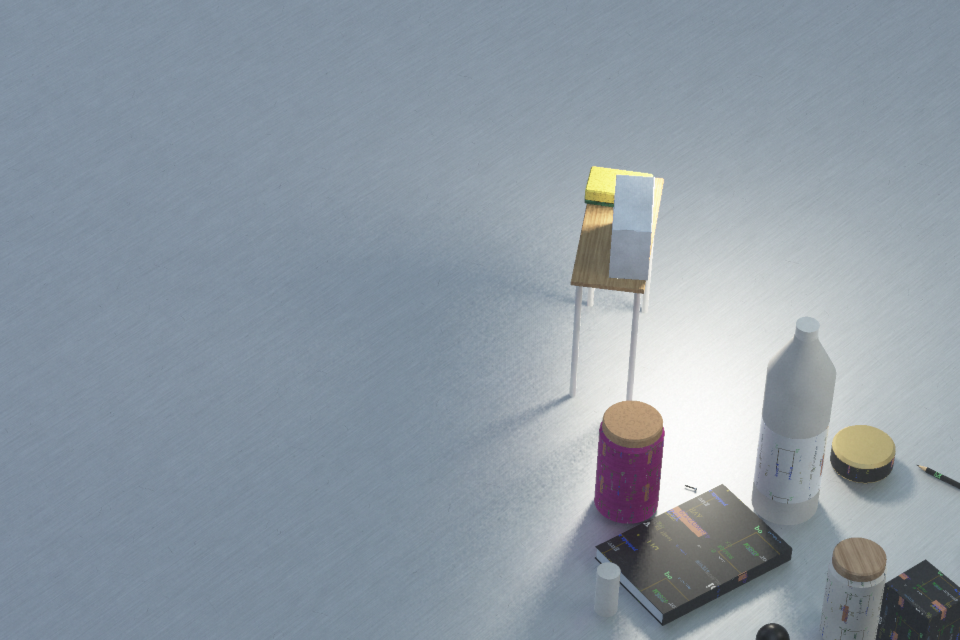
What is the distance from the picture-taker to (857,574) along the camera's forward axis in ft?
11.702

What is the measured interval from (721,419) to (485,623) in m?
0.504

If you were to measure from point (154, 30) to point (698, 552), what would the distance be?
140.6 cm

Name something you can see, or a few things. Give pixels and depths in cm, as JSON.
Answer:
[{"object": "jar", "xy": [853, 590], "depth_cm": 358.0}, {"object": "can", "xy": [862, 454], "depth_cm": 388.0}]

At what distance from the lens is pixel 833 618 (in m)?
3.627

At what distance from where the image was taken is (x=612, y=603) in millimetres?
3679

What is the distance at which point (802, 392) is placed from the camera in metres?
3.672

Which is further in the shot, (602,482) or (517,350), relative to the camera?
(517,350)

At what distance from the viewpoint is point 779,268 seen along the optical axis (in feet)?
13.853

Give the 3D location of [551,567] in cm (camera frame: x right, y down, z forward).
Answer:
(9.2, 31.9, 375.6)

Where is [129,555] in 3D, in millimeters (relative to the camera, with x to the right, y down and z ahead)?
(-451, 303, 3753)

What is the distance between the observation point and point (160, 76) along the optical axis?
4536 millimetres

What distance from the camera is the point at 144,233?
4.245 m

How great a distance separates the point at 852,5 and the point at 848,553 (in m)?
1.399

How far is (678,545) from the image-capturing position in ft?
12.342

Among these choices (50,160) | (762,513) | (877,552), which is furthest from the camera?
(50,160)

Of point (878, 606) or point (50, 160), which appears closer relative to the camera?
point (878, 606)

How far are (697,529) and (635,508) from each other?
0.085 metres
